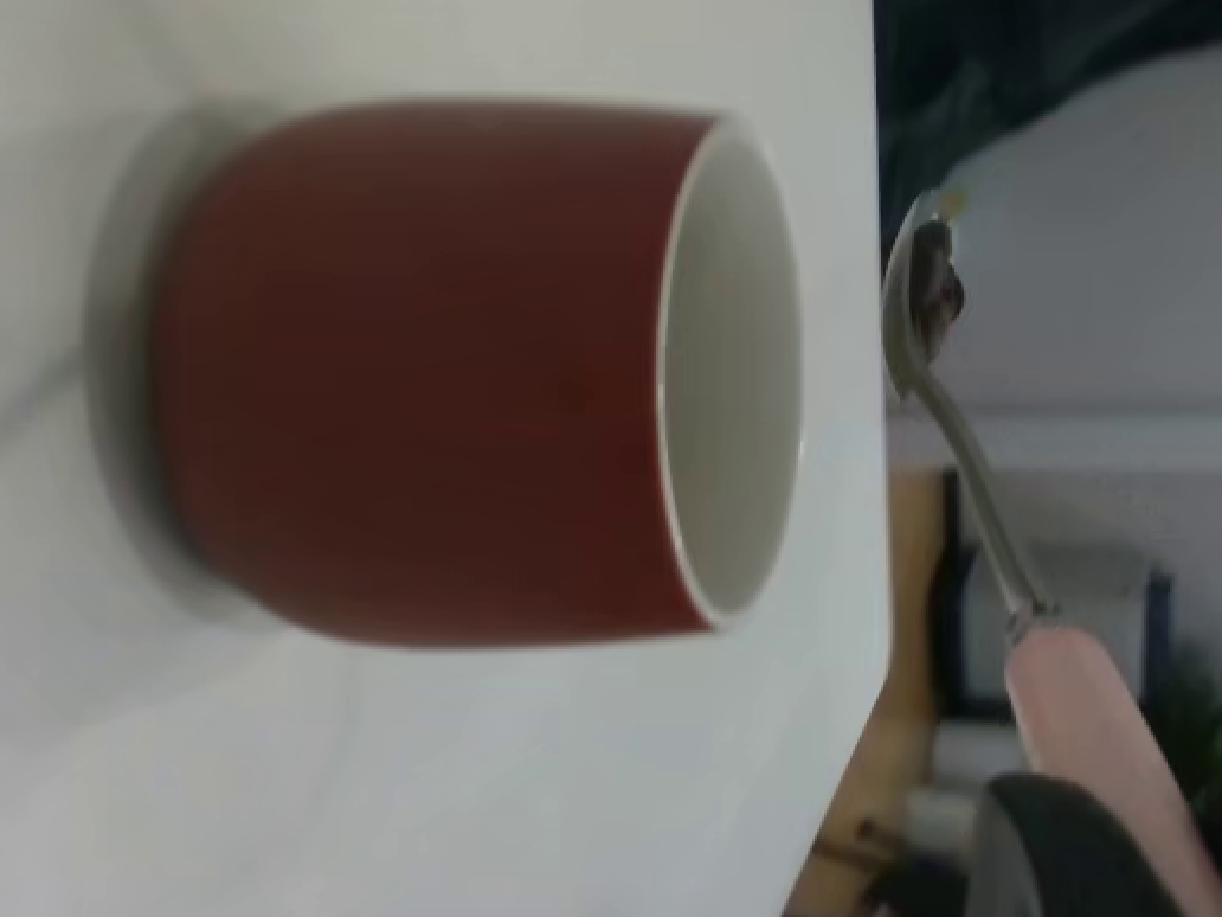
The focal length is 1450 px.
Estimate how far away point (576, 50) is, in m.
0.391
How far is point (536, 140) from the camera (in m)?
0.218
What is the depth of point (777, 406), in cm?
26.4
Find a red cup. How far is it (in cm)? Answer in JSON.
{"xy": [470, 370], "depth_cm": 20.4}
